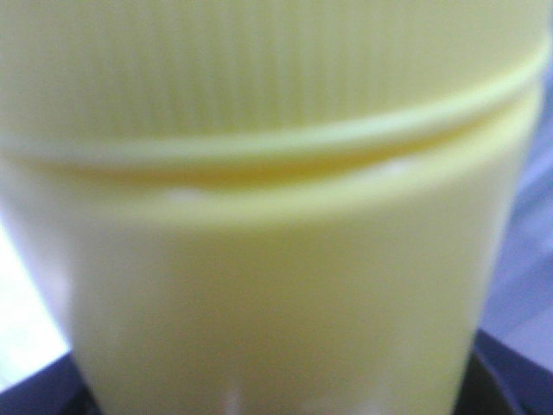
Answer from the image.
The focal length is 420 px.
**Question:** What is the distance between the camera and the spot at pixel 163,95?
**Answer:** The spot at pixel 163,95 sits 7.5 centimeters from the camera.

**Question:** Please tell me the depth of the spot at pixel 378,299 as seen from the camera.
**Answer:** Measured from the camera, the spot at pixel 378,299 is 6.6 centimeters away.

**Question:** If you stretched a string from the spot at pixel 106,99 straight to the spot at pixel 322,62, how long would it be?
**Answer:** Going straight from the spot at pixel 106,99 to the spot at pixel 322,62 covers 4.2 centimeters.

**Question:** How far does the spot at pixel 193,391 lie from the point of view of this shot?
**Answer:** The spot at pixel 193,391 sits 6.7 centimeters from the camera.

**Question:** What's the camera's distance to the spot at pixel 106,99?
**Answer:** Looking through the camera, the spot at pixel 106,99 is about 7.6 centimeters away.

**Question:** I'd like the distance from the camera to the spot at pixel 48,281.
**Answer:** The estimated depth of the spot at pixel 48,281 from the camera is 7.4 centimeters.

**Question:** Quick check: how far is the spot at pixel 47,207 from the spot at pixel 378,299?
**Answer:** The distance of the spot at pixel 47,207 from the spot at pixel 378,299 is about 6.3 centimeters.

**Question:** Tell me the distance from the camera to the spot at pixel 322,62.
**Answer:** The camera sees the spot at pixel 322,62 at a depth of 8.5 centimeters.

